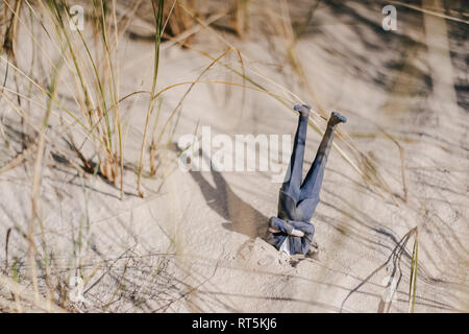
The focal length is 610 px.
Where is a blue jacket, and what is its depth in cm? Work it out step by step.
Position in the image: (287, 234)
Edges: (269, 225), (312, 240)
Apparent size = √((312 - 269)² + (240 - 225)²) = 46 px
Real size ≈ 4.0 cm
Distance from the camera = focal length · real size / apparent size = 610 · 4.0 / 46 = 53.0 cm
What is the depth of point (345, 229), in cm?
57.8
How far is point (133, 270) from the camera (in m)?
0.555
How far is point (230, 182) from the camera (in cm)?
64.2
